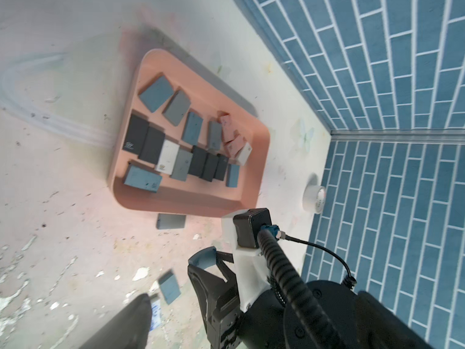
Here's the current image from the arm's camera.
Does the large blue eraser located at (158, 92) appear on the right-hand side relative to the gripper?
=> No.
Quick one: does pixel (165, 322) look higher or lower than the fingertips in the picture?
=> Lower.
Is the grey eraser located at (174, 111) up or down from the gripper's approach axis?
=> Up.
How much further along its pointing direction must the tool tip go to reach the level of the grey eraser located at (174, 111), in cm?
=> Approximately 24.8 cm.
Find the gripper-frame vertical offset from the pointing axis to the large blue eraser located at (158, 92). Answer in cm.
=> Up by 6.0 cm.
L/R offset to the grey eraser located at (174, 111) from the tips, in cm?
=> Left by 11.4 cm.
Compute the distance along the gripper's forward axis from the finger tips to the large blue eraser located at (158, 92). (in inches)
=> Approximately 9.4 in.
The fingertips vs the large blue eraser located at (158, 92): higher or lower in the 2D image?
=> Lower.
